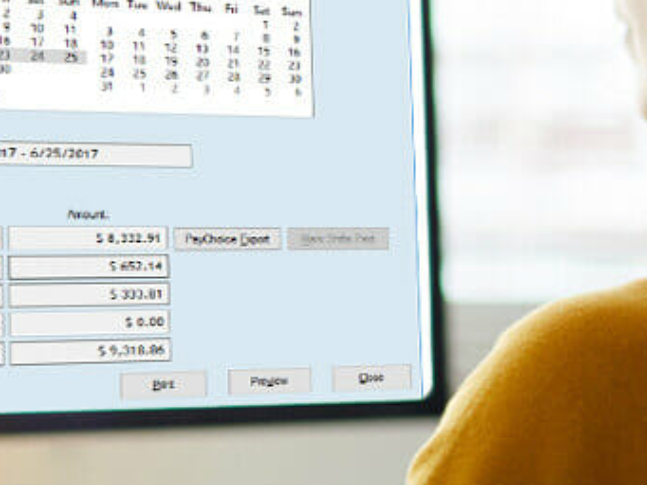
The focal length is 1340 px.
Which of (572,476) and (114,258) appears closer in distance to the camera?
(572,476)

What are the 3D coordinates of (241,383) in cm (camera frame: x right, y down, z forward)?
(-6, 10, 92)

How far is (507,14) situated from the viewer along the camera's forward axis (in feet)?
11.7

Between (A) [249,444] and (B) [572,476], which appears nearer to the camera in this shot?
(B) [572,476]

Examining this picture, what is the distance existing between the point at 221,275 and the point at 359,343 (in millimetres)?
114

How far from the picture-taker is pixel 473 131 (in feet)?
11.7

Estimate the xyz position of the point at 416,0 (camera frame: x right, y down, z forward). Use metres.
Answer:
(0.07, -0.18, 0.99)

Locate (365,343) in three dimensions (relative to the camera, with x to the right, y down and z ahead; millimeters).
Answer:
(30, 72, 954)

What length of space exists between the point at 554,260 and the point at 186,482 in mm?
2785

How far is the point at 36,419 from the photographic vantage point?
34.7 inches

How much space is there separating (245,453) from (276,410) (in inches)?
1.5

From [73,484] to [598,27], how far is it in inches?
117

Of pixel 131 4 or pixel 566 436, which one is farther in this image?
pixel 131 4

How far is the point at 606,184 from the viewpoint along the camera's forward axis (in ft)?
12.0

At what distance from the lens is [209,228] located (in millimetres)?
914

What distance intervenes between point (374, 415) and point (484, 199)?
8.70 ft

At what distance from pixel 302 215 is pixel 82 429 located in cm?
21

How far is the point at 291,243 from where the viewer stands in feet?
3.06

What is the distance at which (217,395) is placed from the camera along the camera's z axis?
0.92 m

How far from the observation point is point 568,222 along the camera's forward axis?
11.9 ft

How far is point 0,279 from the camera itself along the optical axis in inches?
34.2
